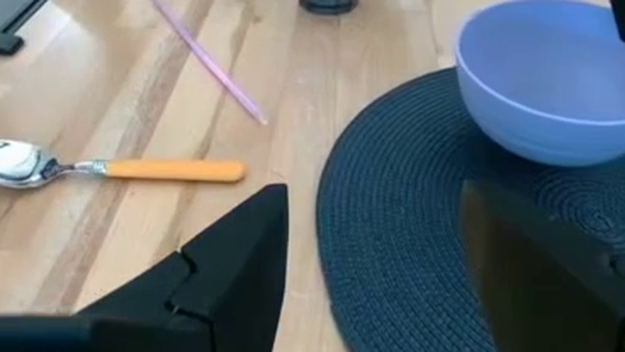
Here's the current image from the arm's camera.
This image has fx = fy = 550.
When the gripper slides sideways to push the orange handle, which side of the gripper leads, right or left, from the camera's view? Left.
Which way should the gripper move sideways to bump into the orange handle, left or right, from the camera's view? Left.
